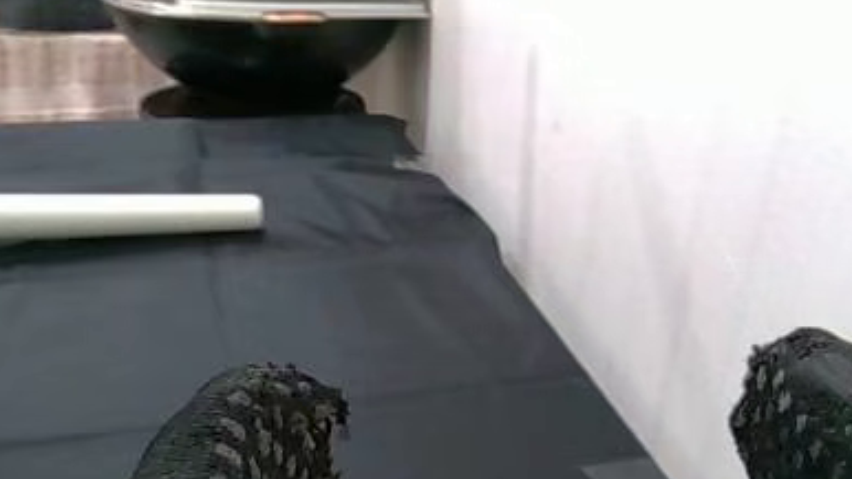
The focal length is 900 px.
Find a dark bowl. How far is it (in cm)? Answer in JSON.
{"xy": [232, 51], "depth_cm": 101.0}
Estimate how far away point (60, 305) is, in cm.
57.5
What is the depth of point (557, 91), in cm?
64.8
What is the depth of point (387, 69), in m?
1.072
